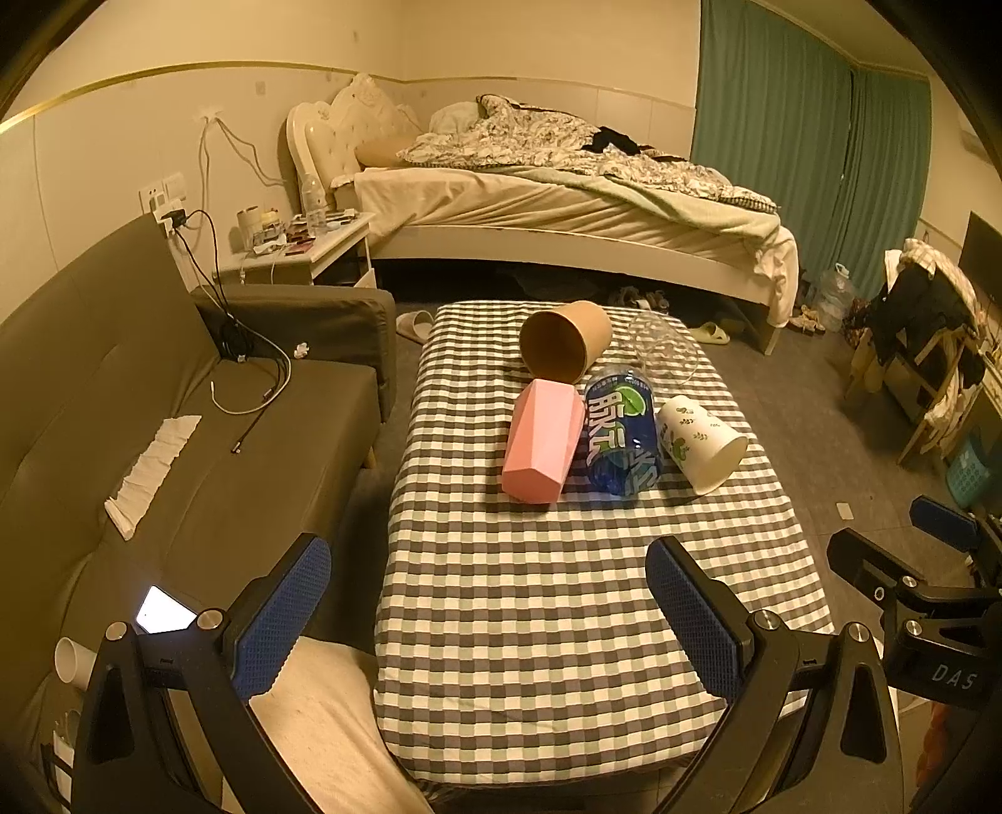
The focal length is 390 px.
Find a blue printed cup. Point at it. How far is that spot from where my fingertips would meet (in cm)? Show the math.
Where the fingertips would meet: at (485, 529), depth ≈ 13.1 cm
Blue printed cup: at (624, 432), depth ≈ 29.1 cm
Forward = object depth − fingertip depth = 29.1 − 13.1 = 16.0 cm
Right of the fingertips ≈ 10.9 cm
Down from the fingertips ≈ -3.2 cm
Total distance = √(forward² + right² + down²) = √(16.0² + 10.9² + (-3.2)²) = 19.6 cm
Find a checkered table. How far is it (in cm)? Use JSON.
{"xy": [533, 627], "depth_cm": 24.6}
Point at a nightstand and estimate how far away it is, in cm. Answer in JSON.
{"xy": [301, 251], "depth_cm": 89.3}
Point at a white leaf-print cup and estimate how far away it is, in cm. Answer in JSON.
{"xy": [702, 442], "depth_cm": 29.9}
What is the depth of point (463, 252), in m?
1.362
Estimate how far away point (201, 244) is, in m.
0.821
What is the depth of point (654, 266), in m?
1.300
